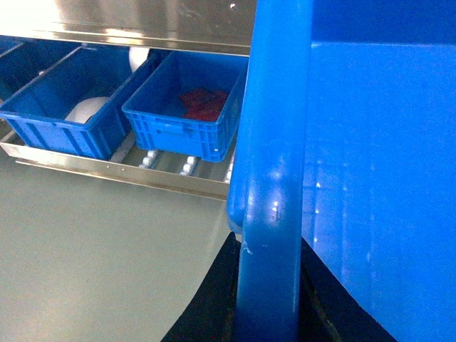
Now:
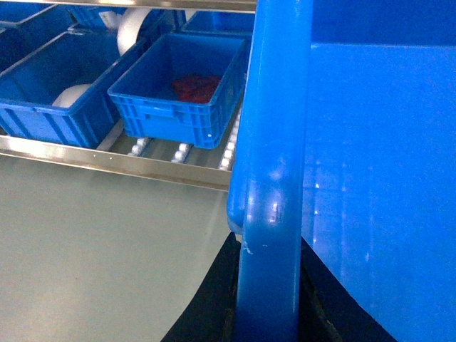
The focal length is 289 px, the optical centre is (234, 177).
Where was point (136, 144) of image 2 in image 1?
[147, 156]
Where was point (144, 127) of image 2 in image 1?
[155, 141]
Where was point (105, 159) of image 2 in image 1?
[118, 170]
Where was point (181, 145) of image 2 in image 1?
[189, 158]
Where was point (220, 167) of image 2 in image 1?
[225, 180]
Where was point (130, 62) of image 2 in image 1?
[142, 78]
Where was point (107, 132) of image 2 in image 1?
[119, 143]
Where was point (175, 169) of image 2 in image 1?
[183, 181]
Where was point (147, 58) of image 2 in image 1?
[157, 75]
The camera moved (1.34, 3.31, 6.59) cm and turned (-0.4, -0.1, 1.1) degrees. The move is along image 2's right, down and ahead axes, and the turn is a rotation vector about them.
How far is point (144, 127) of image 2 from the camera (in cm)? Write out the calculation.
In image 1: (155, 141)
Lens distortion: small
Without the rotation = (155, 141) rotated by (0.4, 0.1, -1.1) degrees = (155, 140)
Shift in y = 140 - 127 = 13 px
Pixels from centre = 140 - 177 = -37 px
Depth = (focal length · move down - pixels from centre · move ahead) / shift = (289 · 3.31 - (-37) · 6.59) / 13 = (956.59 - (-243.83)) / 13 = 1200.42 / 13 = 92.3 cm
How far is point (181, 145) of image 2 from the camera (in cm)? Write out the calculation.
In image 1: (189, 158)
Lens distortion: small
Without the rotation = (189, 158) rotated by (0.4, 0.1, -1.1) degrees = (189, 157)
Shift in y = 157 - 145 = 12 px
Pixels from centre = 157 - 177 = -20 px
Depth = (focal length · move down - pixels from centre · move ahead) / shift = (289 · 3.31 - (-20) · 6.59) / 12 = (956.59 - (-131.8)) / 12 = 1088.39 / 12 = 90.7 cm
